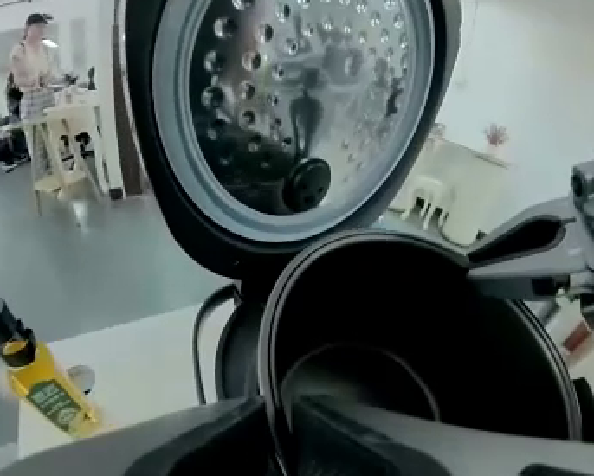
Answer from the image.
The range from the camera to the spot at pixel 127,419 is 24.1 centimeters.
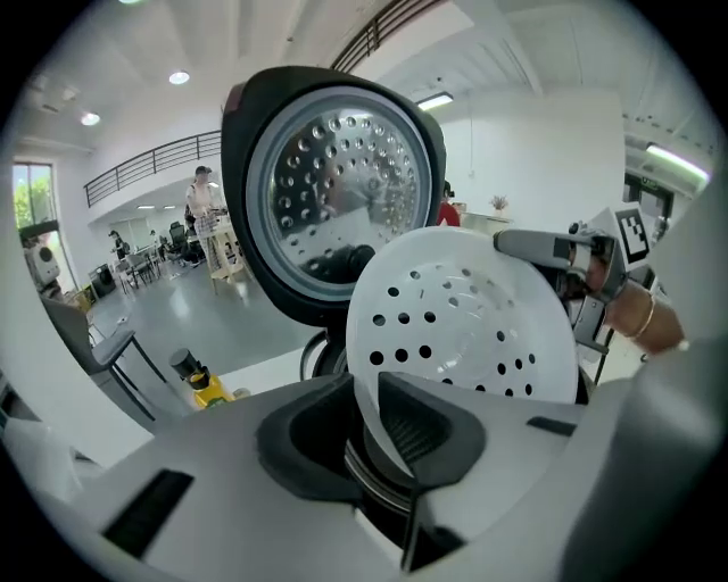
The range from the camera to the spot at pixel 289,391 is 7.6 centimeters.
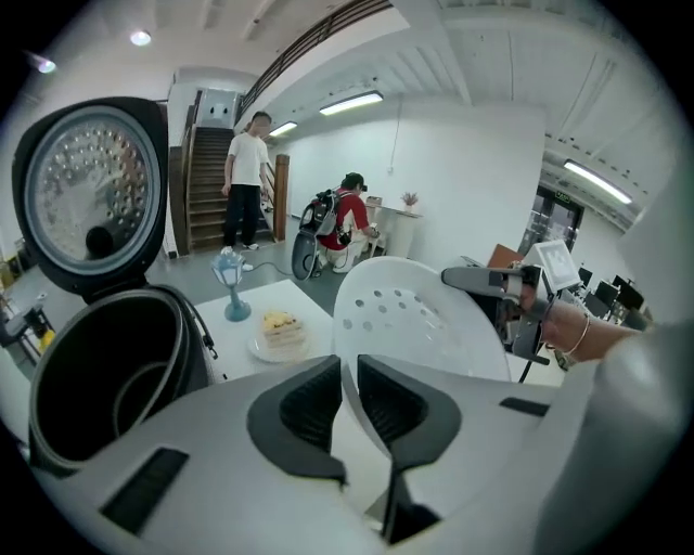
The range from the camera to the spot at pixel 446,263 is 199.9 centimeters.
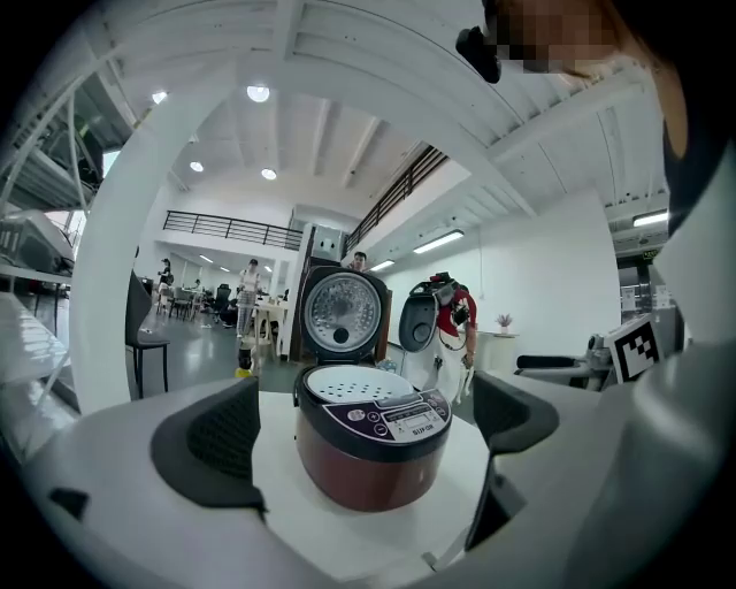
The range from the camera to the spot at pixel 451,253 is 329.6 centimeters.
